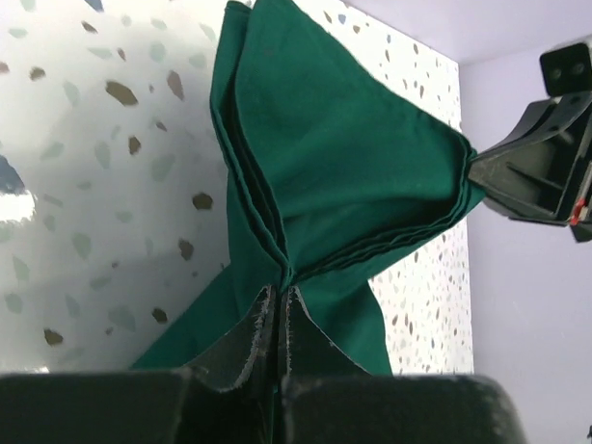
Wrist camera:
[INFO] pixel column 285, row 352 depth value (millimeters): 83
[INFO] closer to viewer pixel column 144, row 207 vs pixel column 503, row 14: pixel column 144, row 207
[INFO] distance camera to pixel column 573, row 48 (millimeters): 298
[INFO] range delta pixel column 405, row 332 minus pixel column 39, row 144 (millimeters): 358
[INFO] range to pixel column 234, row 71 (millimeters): 183
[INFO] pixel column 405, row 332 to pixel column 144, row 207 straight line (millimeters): 450
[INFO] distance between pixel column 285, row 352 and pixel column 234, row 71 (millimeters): 145
